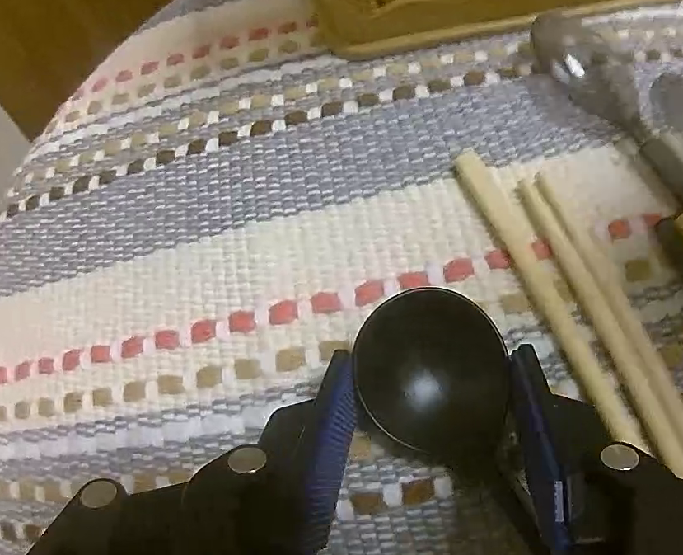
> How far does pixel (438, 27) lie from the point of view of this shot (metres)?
0.169 metres
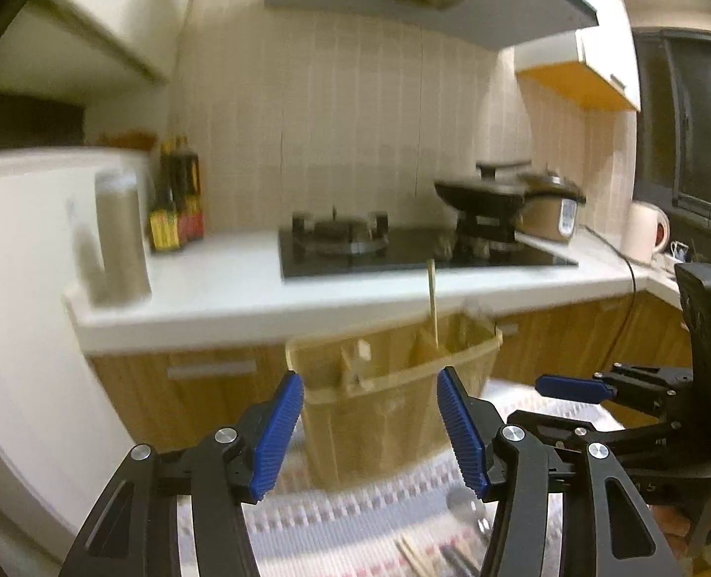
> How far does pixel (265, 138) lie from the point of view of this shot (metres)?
0.788 metres
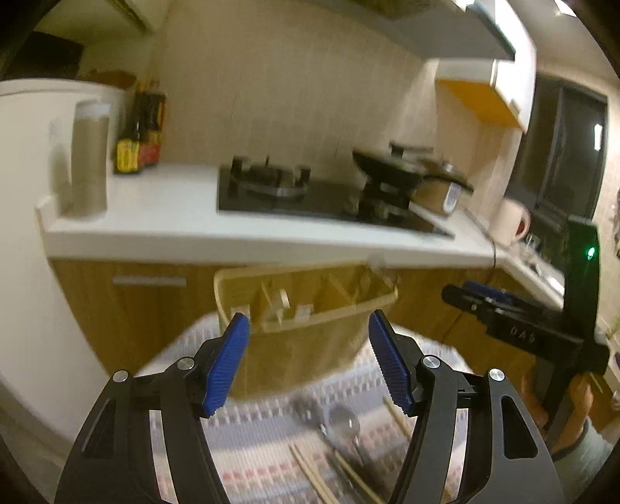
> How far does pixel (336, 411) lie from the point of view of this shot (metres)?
0.252 metres
